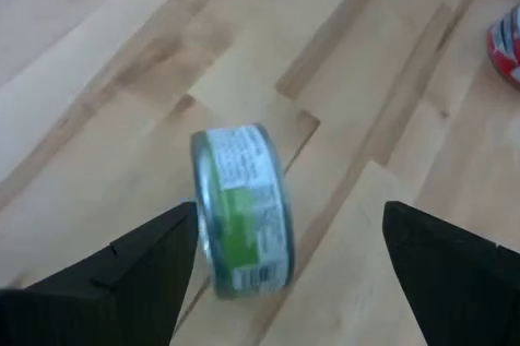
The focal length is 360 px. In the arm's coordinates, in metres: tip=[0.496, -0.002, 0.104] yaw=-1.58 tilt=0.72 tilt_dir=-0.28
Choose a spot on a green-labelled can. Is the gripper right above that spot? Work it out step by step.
Green-labelled can: pixel (240, 207)
Spot straight below the gripper: (267, 229)
Offset right in the image ≈ -0.011 m
Offset up in the image ≈ 0.008 m
Image right, in the arm's axes = (cos(yaw), sin(yaw)) = (cos(-1.58), sin(-1.58)) = (-0.009, -1.000)
Image up, in the arm's axes = (-sin(yaw), cos(yaw)) = (1.000, -0.009)
Move = offset right × image right + offset up × image up = -0.011 × (-0.009, -1.000) + 0.008 × (1.000, -0.009) = (0.008, 0.011) m
New position = tip + move = (0.496, -0.002) + (0.008, 0.011) = (0.504, 0.009) m
Distance to move = √(0.008² + 0.011²) = 0.014 m
Lined up (within 0.02 m)? 0.014 < 0.02, so yes
